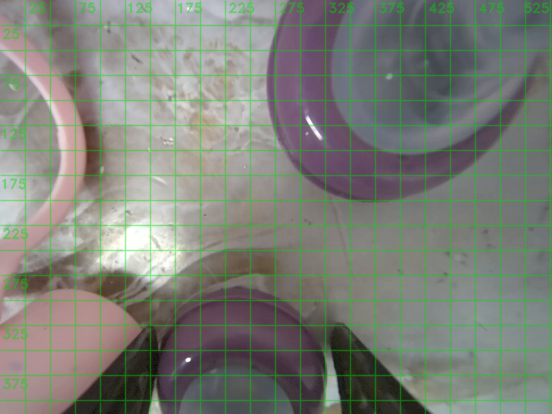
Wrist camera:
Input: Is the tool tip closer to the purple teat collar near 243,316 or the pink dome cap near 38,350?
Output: purple teat collar
